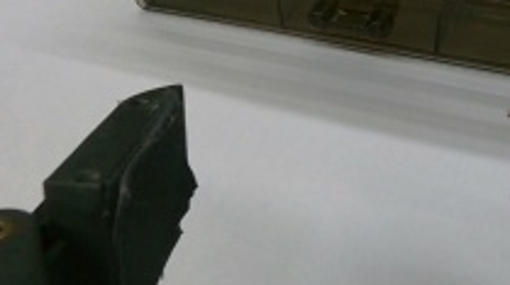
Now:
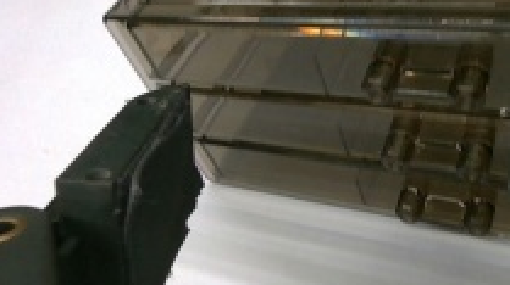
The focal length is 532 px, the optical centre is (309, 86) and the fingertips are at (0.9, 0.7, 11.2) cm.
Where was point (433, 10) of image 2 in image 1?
out of view
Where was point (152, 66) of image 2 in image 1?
out of view
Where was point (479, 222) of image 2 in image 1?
[379, 24]
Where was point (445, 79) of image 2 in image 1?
out of view
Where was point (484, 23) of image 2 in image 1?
out of view
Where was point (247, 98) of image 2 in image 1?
out of view
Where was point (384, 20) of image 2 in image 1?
out of view
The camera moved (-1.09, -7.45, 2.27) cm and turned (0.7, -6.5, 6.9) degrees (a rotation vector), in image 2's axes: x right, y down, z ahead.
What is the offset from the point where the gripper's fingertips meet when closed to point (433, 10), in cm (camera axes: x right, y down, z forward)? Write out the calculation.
Same point in image 1: out of view, so can't triangulate
Depth by eye ≈ 14.4 cm
Right of the camera = (x − centre x) × depth / focal length = (433 − 309) × 14.4 / 532 = 3.4 cm
Down from the camera = (y − centre y) × depth / focal length = (10 − 86) × 14.4 / 532 = -2.1 cm
From the fingertips = (right, down, depth) − fingertips = (3.4, -2.1, 14.4) − (0.9, 0.7, 11.2) = (2.5, -2.8, 3.2) cm
Between the fingers? no
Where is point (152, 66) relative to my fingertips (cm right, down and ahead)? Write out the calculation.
Same point in image 1: out of view, so can't triangulate
Depth by eye ≈ 20.5 cm
Right of the camera = (x − centre x) × depth / focal length = (152 − 309) × 20.5 / 532 = -6.0 cm
Down from the camera = (y − centre y) × depth / focal length = (66 − 86) × 20.5 / 532 = -0.8 cm
From the fingertips = (right, down, depth) − fingertips = (-6.0, -0.8, 20.5) − (0.9, 0.7, 11.2) = (-6.9, -1.5, 9.3) cm
Between the fingers? no
